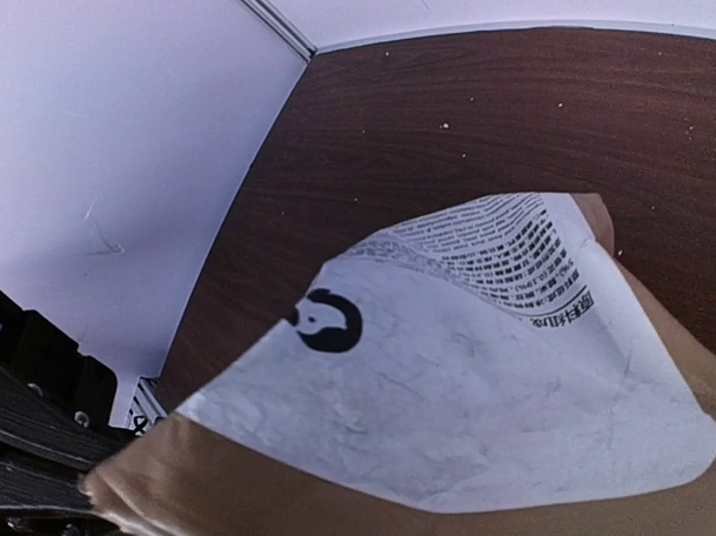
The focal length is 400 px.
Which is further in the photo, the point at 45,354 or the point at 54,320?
the point at 54,320

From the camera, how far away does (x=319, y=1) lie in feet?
1.914

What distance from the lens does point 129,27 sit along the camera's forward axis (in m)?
0.493

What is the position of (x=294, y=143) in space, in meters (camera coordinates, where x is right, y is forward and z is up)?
(-0.103, 0.618, 0.200)

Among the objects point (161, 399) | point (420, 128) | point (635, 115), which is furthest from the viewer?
point (161, 399)

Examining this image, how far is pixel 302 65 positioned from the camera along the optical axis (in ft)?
2.402

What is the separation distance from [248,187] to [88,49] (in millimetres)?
364

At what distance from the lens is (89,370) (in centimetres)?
12.7

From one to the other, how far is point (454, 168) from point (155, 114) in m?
0.491

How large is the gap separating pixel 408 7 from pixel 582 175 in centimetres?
39.2

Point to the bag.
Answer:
(459, 384)

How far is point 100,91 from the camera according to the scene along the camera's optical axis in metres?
0.492

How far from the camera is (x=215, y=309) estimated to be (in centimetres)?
58.7

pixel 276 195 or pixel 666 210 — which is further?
pixel 276 195

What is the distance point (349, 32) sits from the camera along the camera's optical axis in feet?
2.087

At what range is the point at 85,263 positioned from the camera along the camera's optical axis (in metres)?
0.541

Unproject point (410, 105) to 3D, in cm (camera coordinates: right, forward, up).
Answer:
(6.9, 49.4, 21.5)

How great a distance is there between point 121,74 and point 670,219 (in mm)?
741
